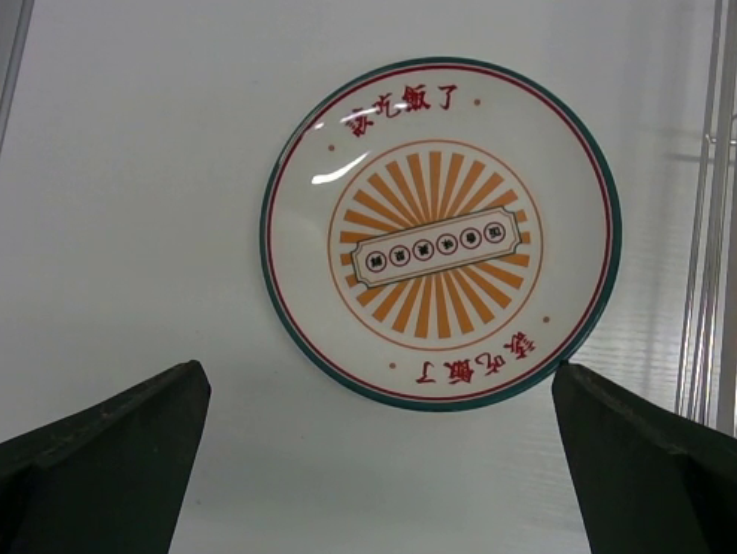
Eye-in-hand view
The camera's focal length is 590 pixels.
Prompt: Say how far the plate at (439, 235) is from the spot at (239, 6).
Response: Around 199 millimeters

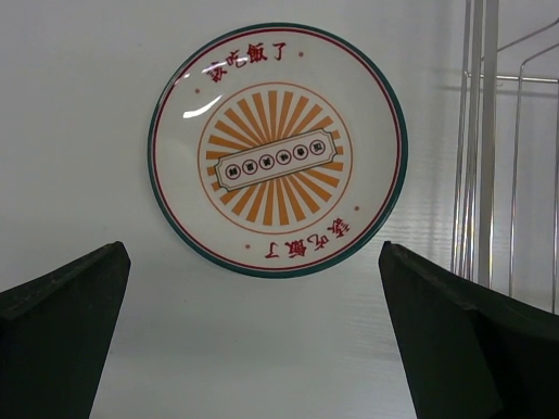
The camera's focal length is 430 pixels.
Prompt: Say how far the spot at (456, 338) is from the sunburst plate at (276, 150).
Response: Around 267 millimeters

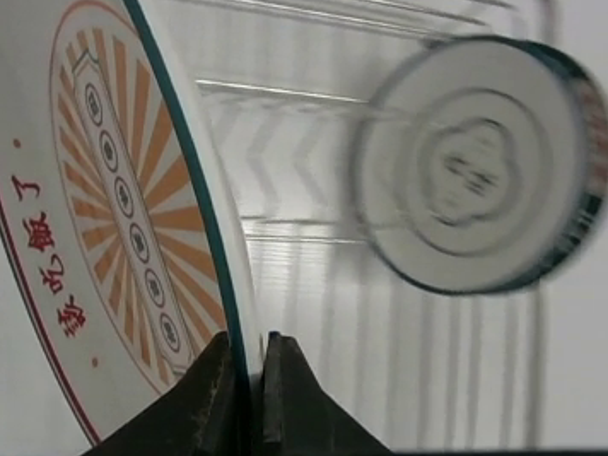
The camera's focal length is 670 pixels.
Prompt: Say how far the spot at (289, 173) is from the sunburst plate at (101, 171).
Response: Around 351 millimeters

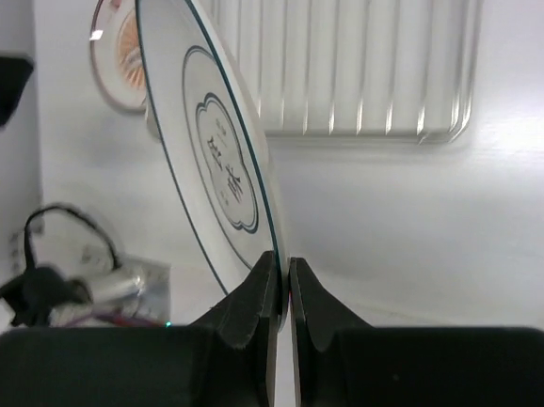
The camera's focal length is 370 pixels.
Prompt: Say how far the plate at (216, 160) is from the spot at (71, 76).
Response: Around 574 millimeters

